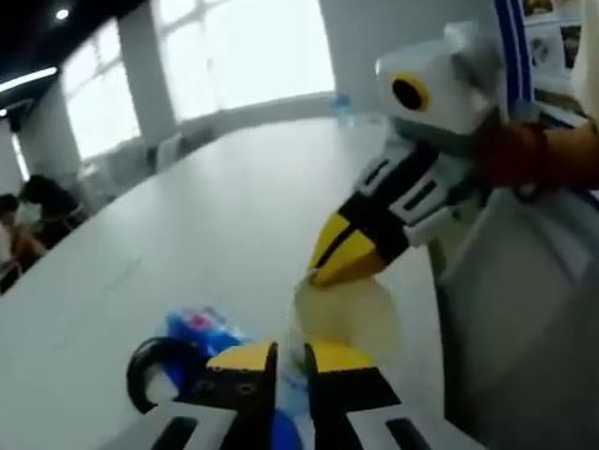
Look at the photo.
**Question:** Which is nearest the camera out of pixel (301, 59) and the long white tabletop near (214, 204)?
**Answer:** long white tabletop near (214, 204)

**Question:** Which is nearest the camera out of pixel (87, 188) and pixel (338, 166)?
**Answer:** pixel (338, 166)

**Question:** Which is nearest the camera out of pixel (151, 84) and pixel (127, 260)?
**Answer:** pixel (127, 260)

